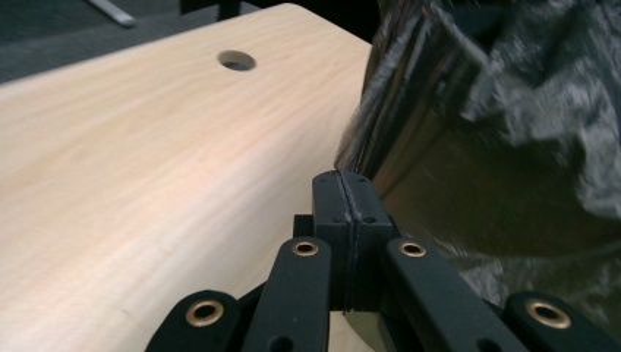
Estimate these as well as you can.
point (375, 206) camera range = 3.5 inches
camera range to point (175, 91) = 13.7 inches
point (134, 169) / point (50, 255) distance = 3.4 inches
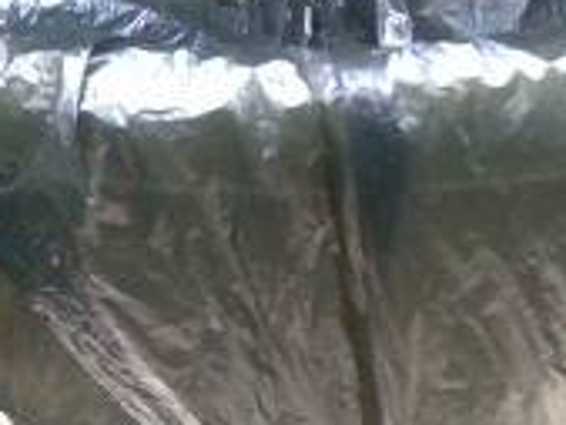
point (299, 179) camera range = 2.7 inches
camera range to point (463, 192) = 2.8 inches
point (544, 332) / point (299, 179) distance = 1.4 inches
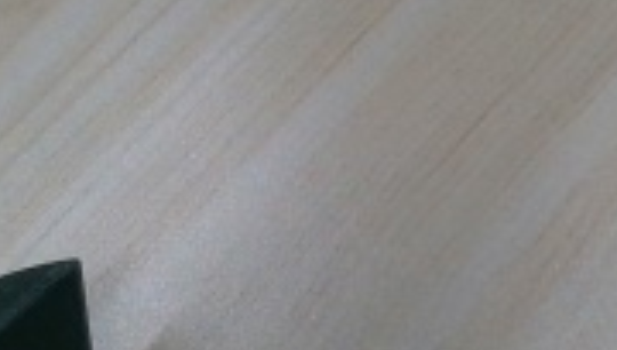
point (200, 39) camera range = 5.2 inches
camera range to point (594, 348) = 3.8 inches
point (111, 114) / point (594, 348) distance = 3.3 inches
